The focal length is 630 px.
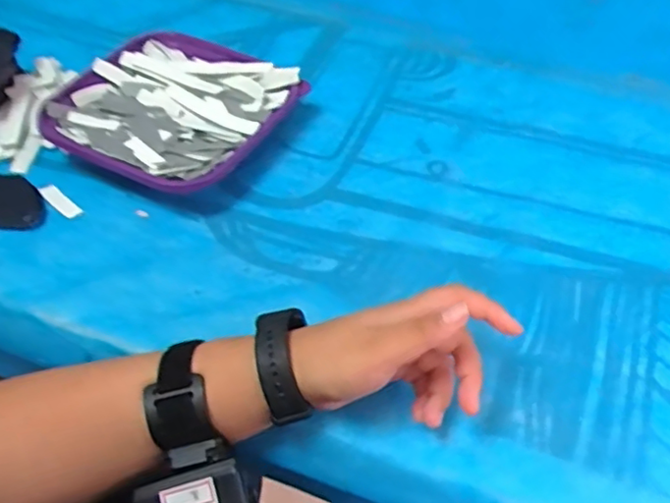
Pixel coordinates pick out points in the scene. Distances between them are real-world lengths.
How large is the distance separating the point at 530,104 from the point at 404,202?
218 millimetres

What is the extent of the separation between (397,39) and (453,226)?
31.8 cm

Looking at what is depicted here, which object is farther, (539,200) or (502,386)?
(539,200)

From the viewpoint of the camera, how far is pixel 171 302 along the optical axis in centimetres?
45.7

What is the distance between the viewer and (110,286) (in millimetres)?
464

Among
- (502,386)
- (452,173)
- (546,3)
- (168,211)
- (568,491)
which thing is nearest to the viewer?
(568,491)

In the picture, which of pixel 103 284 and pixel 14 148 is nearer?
pixel 103 284

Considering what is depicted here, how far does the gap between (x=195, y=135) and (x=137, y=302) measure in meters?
0.168

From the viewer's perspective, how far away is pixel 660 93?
2.248ft

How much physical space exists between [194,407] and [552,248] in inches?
12.25

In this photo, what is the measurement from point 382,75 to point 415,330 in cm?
40.3

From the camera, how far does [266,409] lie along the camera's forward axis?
1.210ft

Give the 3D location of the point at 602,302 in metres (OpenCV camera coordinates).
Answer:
(0.203, 0.038, 0.475)

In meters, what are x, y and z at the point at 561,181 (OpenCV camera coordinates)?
(0.206, -0.064, 0.570)

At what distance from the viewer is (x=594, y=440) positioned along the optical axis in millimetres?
399

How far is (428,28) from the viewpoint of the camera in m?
0.775

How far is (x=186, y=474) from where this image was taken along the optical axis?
361 millimetres

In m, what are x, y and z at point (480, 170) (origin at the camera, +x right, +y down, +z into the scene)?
(0.134, -0.074, 0.574)

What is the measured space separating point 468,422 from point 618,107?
0.432m

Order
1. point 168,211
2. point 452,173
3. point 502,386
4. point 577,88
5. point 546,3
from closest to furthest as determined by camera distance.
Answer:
1. point 502,386
2. point 168,211
3. point 452,173
4. point 577,88
5. point 546,3

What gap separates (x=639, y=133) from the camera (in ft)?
2.066

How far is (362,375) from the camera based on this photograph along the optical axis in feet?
1.133

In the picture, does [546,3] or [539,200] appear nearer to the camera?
[539,200]
